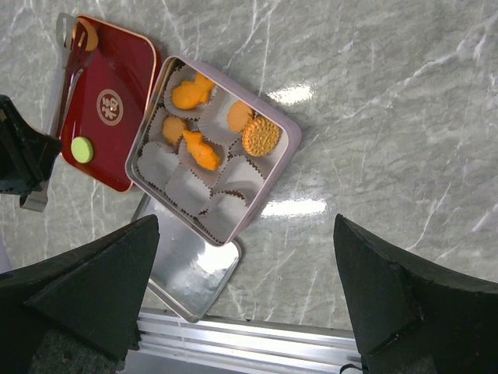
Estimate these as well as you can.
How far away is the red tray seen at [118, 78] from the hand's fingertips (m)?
I'd put it at 0.41 m.
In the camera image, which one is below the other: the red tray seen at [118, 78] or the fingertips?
In the camera image, the fingertips are below the red tray seen at [118, 78].
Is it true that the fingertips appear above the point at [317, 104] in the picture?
No.
